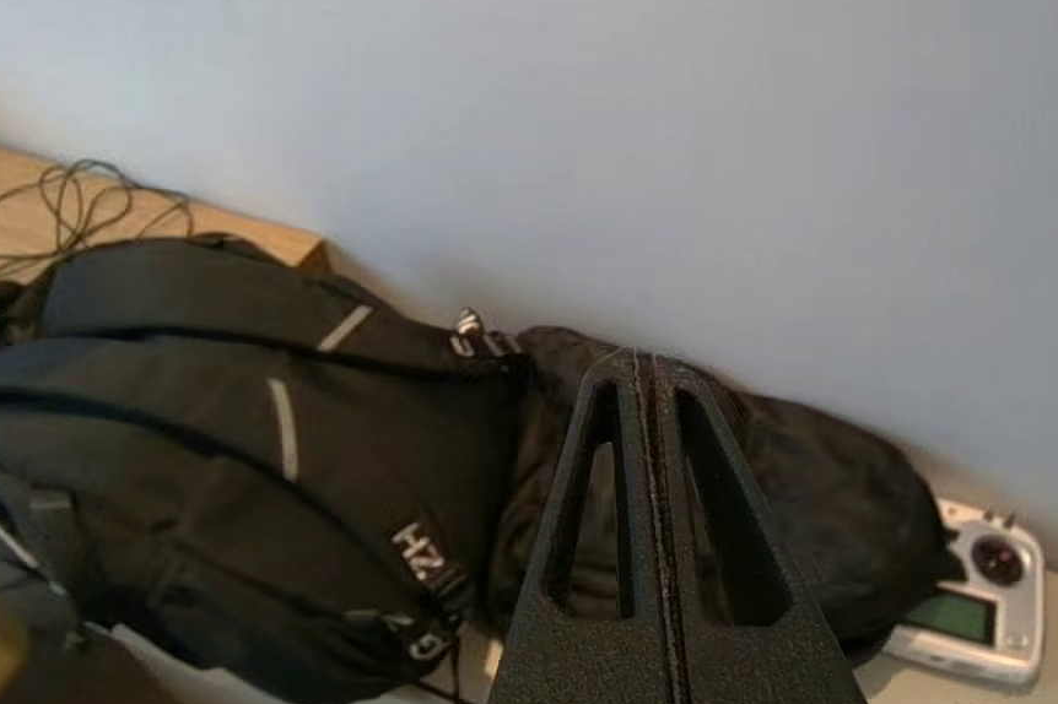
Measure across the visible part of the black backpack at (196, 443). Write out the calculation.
Actual size ≈ 30.5 cm
Endpoints: (130, 625), (265, 255)
Size in the image = √((265 - 130)² + (625 - 255)²) = 394 px
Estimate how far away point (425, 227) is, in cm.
76.8
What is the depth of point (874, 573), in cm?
61.8
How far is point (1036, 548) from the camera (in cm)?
71.1
